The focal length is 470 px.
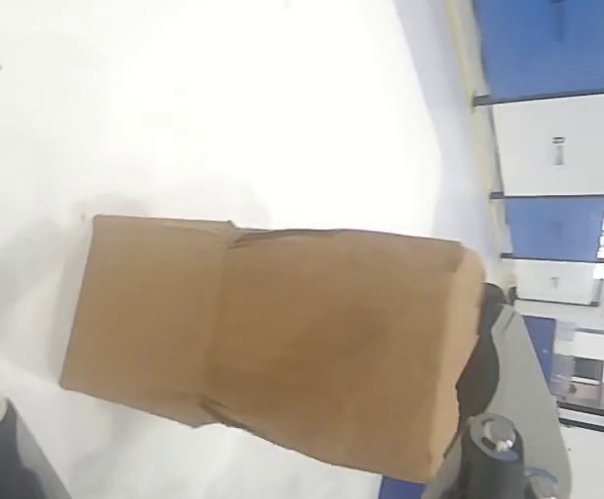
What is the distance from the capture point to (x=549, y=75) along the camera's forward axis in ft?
12.224

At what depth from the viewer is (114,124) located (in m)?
0.220

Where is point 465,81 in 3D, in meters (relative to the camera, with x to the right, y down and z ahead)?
(1.275, -1.311, 3.922)

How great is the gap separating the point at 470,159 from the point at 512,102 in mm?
554

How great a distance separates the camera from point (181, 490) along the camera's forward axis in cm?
27.2

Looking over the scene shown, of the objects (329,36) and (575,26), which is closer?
(329,36)

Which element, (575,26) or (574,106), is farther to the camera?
(574,106)

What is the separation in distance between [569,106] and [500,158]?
794mm

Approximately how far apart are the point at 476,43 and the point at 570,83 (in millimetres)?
755

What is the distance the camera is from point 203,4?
272mm

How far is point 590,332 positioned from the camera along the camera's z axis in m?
5.896

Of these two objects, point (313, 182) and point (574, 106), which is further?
point (574, 106)

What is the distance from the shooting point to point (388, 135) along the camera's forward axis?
1.856 feet

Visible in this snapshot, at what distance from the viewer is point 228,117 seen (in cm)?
29.6

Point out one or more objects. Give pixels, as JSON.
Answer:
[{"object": "carton", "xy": [268, 357]}]

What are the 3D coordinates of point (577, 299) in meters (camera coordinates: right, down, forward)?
(3.374, 0.616, 6.044)

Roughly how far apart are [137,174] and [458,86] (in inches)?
159.38

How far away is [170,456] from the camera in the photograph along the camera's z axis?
262 mm
